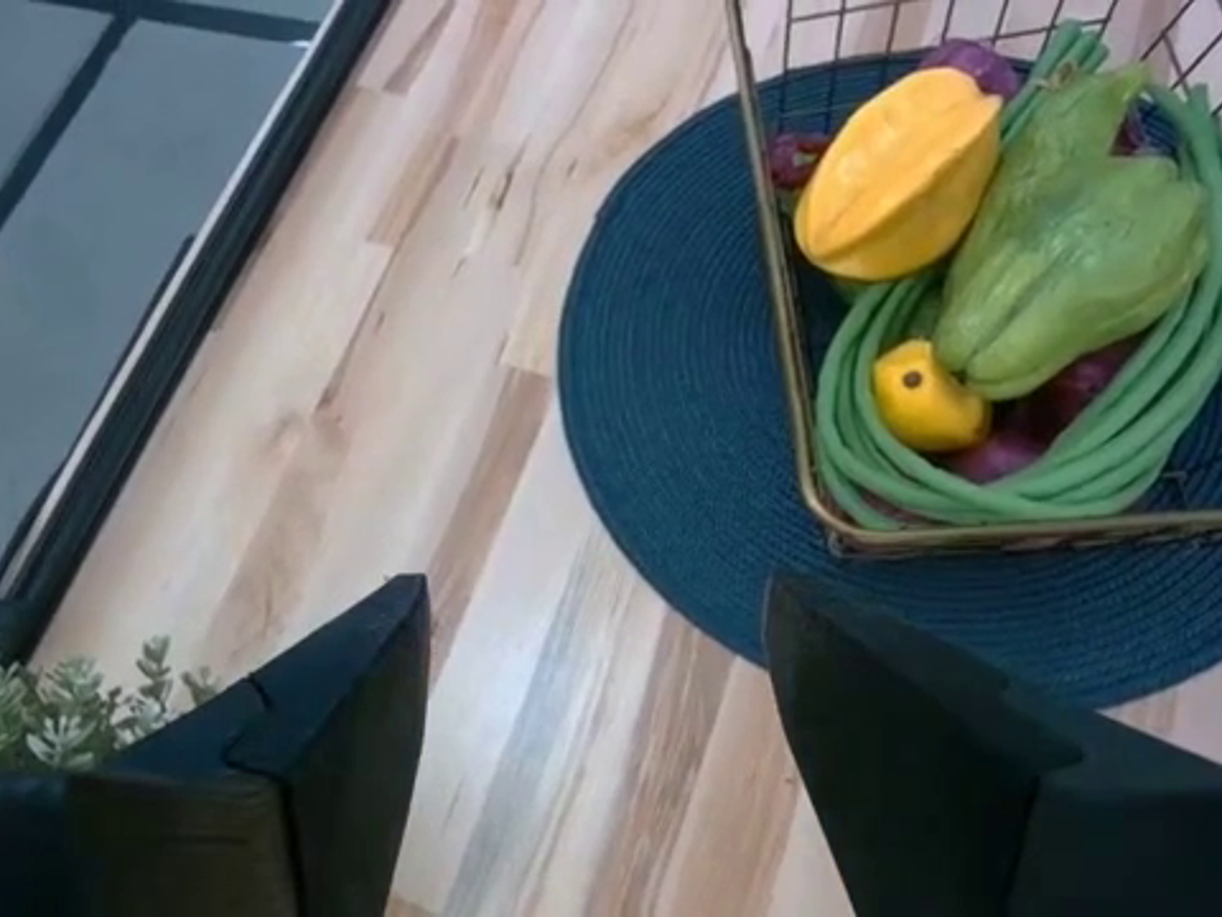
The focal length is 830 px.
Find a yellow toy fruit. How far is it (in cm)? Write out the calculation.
Pixel: (894, 192)
Endpoints: (850, 275), (959, 71)
Apparent span = sqrt((959 - 850)^2 + (275 - 71)^2) = 231 px
Real span ≈ 9.6 cm
Depth = focal length * real span / apparent span = 830 * 9.6 / 231 = 34.5 cm
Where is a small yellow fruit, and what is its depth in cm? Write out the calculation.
Pixel: (933, 411)
Endpoints: (882, 357), (965, 447)
Apparent span = sqrt((965 - 882)^2 + (447 - 357)^2) = 122 px
Real span ≈ 4.9 cm
Depth = focal length * real span / apparent span = 830 * 4.9 / 122 = 33.3 cm
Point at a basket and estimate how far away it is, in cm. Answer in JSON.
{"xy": [1215, 42], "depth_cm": 44.2}
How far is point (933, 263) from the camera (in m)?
0.38
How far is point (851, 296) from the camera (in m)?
0.40
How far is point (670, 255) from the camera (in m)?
0.47
